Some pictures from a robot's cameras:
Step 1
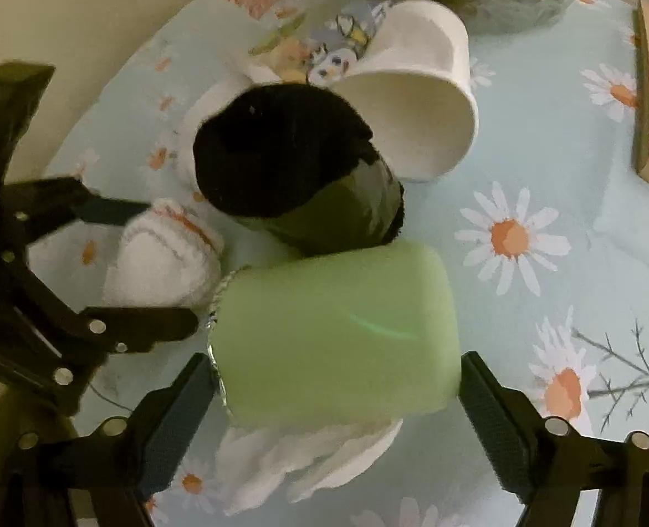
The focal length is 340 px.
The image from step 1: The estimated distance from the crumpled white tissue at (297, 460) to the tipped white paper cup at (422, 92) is 15.6 cm.
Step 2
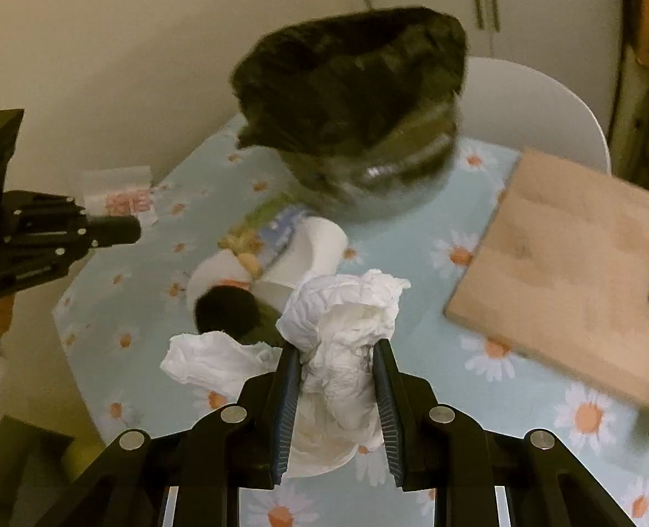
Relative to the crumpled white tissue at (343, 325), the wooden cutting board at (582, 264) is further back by 12.7 cm.
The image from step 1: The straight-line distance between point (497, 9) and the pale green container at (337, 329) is 22.3 cm.
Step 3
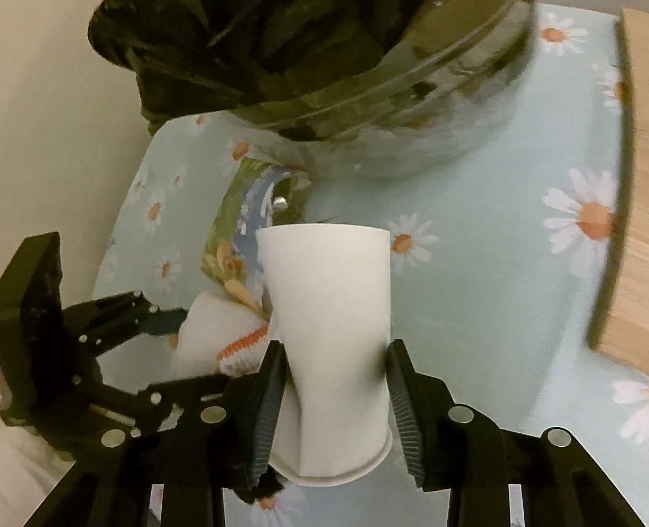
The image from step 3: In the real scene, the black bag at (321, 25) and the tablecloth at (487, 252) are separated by 13.9 cm, point to point.
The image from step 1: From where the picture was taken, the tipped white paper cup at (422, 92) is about 11.2 cm away.
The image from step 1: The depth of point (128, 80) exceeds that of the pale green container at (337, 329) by 24.1 cm.
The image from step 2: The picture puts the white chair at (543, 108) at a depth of 36.2 cm.
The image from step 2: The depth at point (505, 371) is 24.0 cm.
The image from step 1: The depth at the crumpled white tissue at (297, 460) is 12.8 cm.
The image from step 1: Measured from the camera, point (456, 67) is 10.7 cm away.
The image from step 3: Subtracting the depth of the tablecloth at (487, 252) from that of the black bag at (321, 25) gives -8.2 cm.
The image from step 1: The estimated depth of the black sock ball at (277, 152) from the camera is 10.3 cm.
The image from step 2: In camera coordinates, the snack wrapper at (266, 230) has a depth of 37.0 cm.
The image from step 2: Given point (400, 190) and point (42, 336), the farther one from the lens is point (42, 336).
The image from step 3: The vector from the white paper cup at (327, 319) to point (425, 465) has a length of 5.7 cm.
